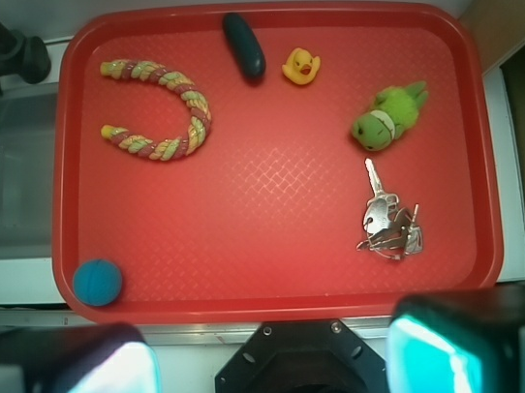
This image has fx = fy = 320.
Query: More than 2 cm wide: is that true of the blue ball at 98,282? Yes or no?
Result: Yes.
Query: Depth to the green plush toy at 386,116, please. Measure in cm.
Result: 27.5 cm.
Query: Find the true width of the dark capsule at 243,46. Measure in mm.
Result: 27 mm.
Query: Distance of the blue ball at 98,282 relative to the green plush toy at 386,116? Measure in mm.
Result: 290 mm.
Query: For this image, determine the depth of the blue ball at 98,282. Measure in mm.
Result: 272 mm.
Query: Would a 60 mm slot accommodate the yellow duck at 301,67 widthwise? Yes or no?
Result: Yes.
